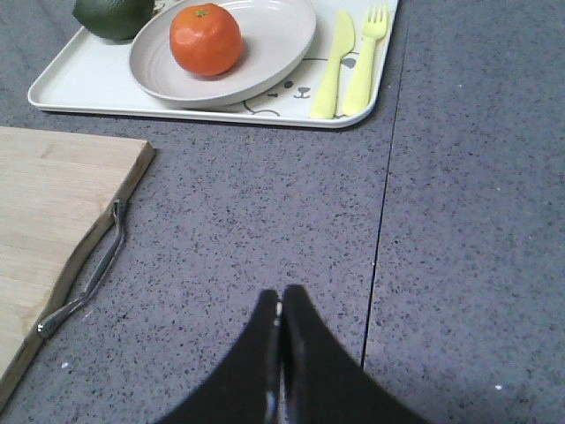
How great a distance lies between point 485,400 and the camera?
0.237 metres

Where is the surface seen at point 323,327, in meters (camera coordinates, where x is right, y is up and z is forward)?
(0.009, -0.026, 0.091)

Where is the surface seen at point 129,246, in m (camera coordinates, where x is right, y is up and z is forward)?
(-0.119, -0.036, 0.344)

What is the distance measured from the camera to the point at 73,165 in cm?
39.0

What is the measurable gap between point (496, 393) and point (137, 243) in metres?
0.263

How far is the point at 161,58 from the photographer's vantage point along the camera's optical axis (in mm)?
489

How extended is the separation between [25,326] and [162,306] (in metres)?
0.092

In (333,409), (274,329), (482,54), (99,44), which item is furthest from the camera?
(99,44)

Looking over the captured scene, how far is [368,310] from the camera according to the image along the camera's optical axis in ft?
0.917

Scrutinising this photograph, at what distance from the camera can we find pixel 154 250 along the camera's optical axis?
33.7 centimetres

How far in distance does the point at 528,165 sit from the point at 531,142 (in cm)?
2.4

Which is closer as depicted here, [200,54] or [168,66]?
[200,54]

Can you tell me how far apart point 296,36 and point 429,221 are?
266 millimetres

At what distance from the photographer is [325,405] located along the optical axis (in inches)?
2.54

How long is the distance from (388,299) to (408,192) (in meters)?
0.089

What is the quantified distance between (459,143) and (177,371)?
0.880 feet

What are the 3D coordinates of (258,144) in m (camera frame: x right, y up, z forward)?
(-0.019, 0.051, 0.388)

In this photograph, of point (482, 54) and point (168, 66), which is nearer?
point (482, 54)

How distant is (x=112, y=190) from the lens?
36.2 cm

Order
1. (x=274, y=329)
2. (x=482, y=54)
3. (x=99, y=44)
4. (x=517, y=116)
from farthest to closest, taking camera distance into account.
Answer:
(x=99, y=44) > (x=482, y=54) > (x=517, y=116) > (x=274, y=329)

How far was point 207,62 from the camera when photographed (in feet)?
1.378

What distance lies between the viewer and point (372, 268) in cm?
29.6
